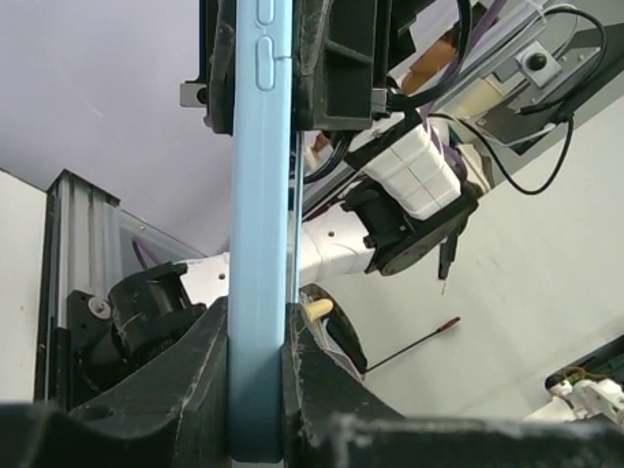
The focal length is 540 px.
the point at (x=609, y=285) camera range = 2283 mm
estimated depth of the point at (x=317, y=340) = 111 mm
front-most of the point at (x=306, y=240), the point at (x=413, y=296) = the point at (x=306, y=240)
